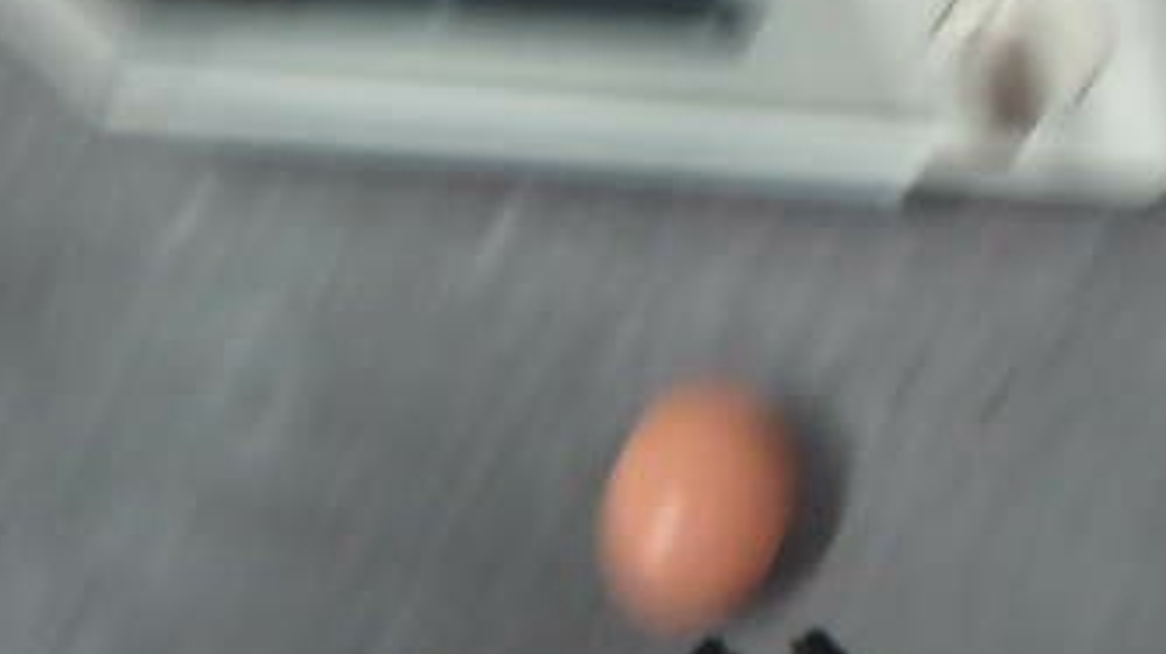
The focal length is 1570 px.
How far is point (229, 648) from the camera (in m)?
0.425
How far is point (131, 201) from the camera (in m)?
0.546
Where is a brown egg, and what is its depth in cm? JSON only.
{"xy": [702, 487], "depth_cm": 36.4}
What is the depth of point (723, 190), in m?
0.465
